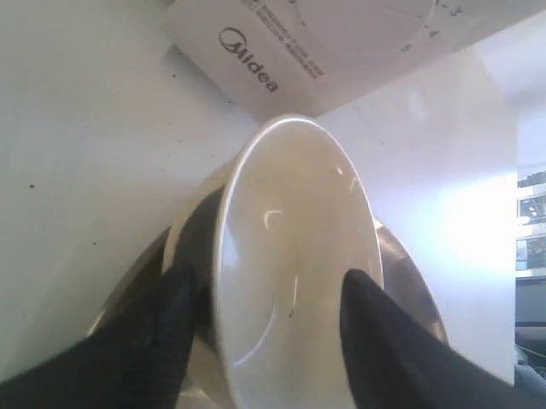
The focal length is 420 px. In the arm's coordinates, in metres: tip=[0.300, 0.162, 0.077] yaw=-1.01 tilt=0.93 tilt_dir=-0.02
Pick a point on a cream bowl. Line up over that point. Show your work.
Cream bowl: at (290, 256)
Spot straight below the gripper: (157, 315)
Gap right in the picture ≈ 0.058 m
Gap up in the picture ≈ 0.030 m
Picture right, in the arm's axes = (cos(yaw), sin(yaw)) = (cos(-1.01), sin(-1.01)) = (0.532, -0.847)
Picture up, in the arm's axes = (-sin(yaw), cos(yaw)) = (0.847, 0.532)
Move = gap right · picture right + gap up · picture up = 0.058 · (0.532, -0.847) + 0.030 · (0.847, 0.532) = (0.056, -0.033) m
Goal = tip + move = (0.300, 0.162) + (0.056, -0.033) = (0.356, 0.129) m
Distance to move = √(0.056² + (-0.033)²) = 0.065 m
Already lined up (within 0.02 m)? 0.065 ≥ 0.02, so no
